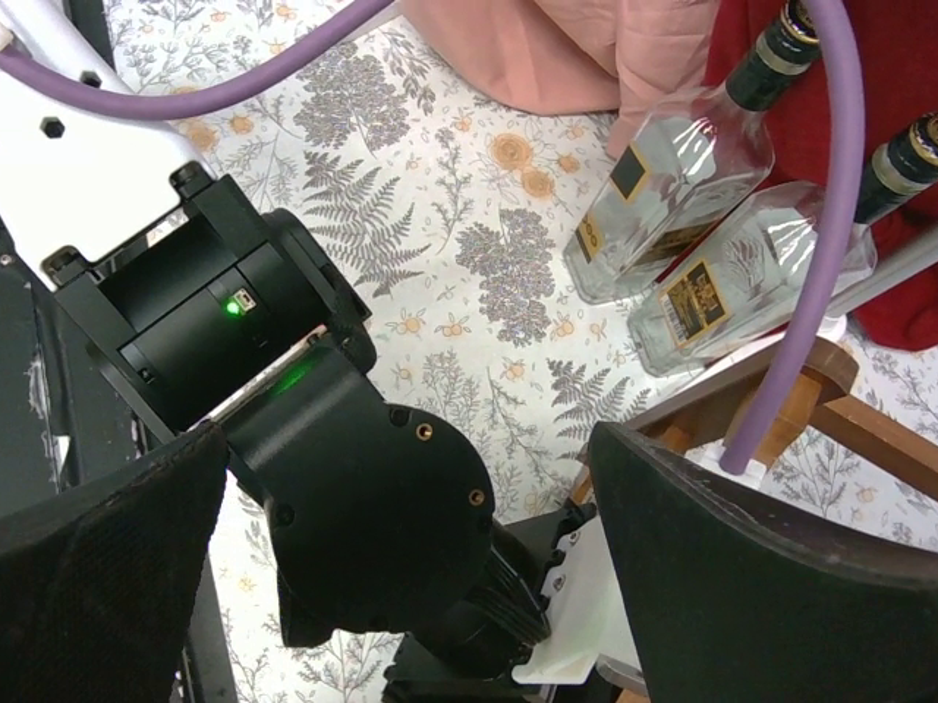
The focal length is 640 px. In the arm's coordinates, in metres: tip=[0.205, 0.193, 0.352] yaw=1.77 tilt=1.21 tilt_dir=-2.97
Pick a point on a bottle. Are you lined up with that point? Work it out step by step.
Bottle: pixel (691, 167)
Spot straight below the gripper: (408, 444)
Gap right in the picture ≈ 0.180 m
Gap up in the picture ≈ 0.201 m
Picture right, in the arm's axes = (cos(yaw), sin(yaw)) = (cos(1.77), sin(1.77)) = (-0.198, 0.980)
Picture up, in the arm's axes = (-sin(yaw), cos(yaw)) = (-0.980, -0.198)
Move = gap right × picture right + gap up × picture up = 0.180 × (-0.198, 0.980) + 0.201 × (-0.980, -0.198) = (-0.233, 0.137) m
Goal = tip + move = (0.205, 0.193) + (-0.233, 0.137) = (-0.028, 0.330) m
Distance to move = √((-0.233)² + 0.137²) = 0.270 m
Lined up (within 0.02 m)? 0.270 ≥ 0.02, so no
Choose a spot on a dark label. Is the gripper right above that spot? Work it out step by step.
Dark label: pixel (691, 300)
Spot straight below the gripper: (408, 444)
Gap right in the picture ≈ 0.214 m
Gap up in the picture ≈ 0.153 m
Picture right, in the arm's axes = (cos(yaw), sin(yaw)) = (cos(1.77), sin(1.77)) = (-0.198, 0.980)
Picture up, in the arm's axes = (-sin(yaw), cos(yaw)) = (-0.980, -0.198)
Move = gap right × picture right + gap up × picture up = 0.214 × (-0.198, 0.980) + 0.153 × (-0.980, -0.198) = (-0.192, 0.179) m
Goal = tip + move = (0.205, 0.193) + (-0.192, 0.179) = (0.013, 0.372) m
Distance to move = √((-0.192)² + 0.179²) = 0.262 m
Lined up (within 0.02 m)? 0.262 ≥ 0.02, so no
